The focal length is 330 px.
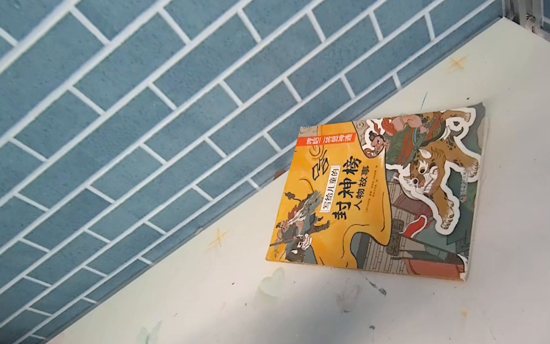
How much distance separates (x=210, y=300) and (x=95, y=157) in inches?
8.58

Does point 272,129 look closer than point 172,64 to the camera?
No

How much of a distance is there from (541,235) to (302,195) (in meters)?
0.26

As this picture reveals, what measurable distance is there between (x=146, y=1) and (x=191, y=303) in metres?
0.32

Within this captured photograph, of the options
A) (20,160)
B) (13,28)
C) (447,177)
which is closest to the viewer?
(447,177)

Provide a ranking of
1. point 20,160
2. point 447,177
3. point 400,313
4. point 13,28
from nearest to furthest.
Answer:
point 400,313
point 447,177
point 13,28
point 20,160

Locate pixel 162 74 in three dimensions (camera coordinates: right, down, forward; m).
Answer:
(-0.118, -0.096, 0.431)

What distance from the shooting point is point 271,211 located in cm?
46.0

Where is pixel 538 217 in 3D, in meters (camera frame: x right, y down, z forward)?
(0.221, 0.033, 0.241)

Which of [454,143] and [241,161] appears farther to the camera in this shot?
[241,161]

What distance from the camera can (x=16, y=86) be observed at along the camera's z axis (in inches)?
16.75

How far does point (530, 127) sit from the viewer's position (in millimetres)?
295

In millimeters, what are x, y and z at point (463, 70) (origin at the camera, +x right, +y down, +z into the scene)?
(236, -117, 400)

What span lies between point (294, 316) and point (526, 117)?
11.94 inches

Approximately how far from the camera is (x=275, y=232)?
1.380 feet

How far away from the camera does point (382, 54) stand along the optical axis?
0.42 m

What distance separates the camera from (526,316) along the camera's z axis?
204 mm

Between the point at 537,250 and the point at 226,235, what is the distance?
0.38 metres

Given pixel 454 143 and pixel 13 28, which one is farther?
pixel 13 28

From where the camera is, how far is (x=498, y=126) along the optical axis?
31.8 cm

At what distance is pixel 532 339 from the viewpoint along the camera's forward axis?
193 mm

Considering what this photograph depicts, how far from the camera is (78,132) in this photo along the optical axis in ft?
1.51

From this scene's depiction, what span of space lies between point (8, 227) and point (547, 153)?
644 millimetres
